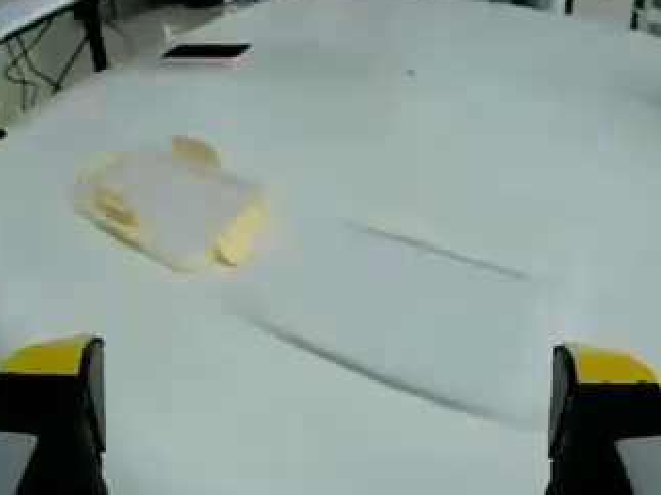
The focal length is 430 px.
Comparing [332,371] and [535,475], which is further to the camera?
[332,371]

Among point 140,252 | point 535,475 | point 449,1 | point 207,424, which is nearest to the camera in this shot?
point 535,475

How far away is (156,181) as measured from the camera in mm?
376

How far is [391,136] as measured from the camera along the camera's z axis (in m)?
0.426

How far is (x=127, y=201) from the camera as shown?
35.1 centimetres

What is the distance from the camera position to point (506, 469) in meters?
0.186

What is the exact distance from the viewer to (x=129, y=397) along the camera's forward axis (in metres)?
0.221

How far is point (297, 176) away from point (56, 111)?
0.414 metres

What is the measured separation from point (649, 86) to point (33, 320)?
2.735ft

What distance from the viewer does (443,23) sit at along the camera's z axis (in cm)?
76.8

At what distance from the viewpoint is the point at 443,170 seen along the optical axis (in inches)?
14.88

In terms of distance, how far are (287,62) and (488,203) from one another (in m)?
0.406

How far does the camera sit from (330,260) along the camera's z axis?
0.302 metres

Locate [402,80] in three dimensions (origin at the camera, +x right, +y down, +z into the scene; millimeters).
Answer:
(96, -217, 535)

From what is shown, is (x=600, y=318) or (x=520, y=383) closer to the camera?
(x=520, y=383)

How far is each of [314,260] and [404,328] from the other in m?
0.082

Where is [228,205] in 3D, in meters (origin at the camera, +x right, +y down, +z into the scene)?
(-0.083, -0.033, 0.346)

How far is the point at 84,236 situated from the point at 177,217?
3.30 inches

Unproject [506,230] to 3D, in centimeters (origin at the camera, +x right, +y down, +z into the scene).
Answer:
(13.5, -0.9, 31.5)

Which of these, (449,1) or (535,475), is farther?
(449,1)

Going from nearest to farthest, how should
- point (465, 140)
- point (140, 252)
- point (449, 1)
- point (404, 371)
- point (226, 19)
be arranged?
point (404, 371), point (140, 252), point (465, 140), point (226, 19), point (449, 1)

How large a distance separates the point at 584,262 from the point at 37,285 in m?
0.410

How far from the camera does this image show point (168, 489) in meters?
0.183
